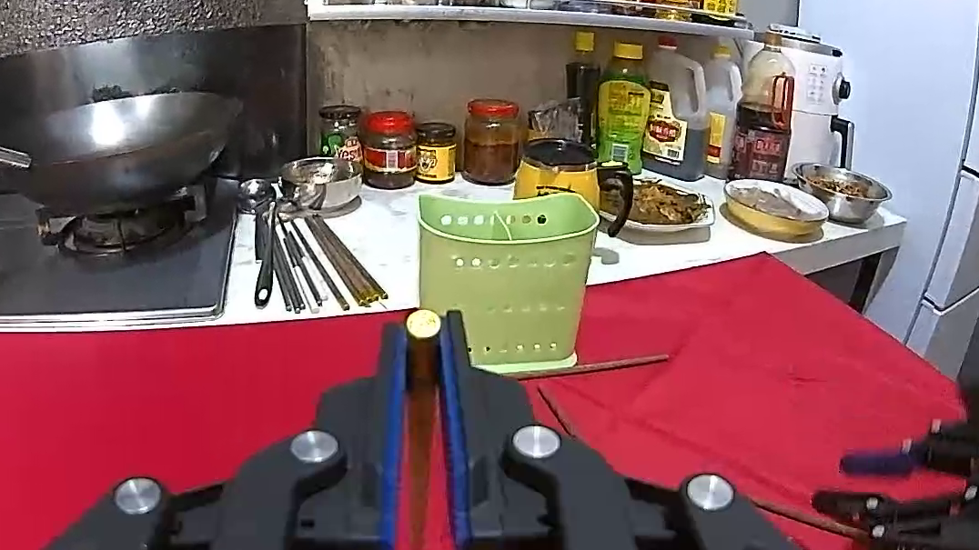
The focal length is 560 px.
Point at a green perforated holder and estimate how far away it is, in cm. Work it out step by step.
Pixel: (504, 282)
Endpoints: (418, 286), (586, 282)
Span in pixels = √((586 - 418)² + (286 - 282)²) = 168 px
Real span ≈ 13.3 cm
Depth = focal length · real span / span in pixels = 560 · 13.3 / 168 = 44.3 cm
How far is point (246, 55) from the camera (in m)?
0.829
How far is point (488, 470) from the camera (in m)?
0.075
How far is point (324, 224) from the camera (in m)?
0.748
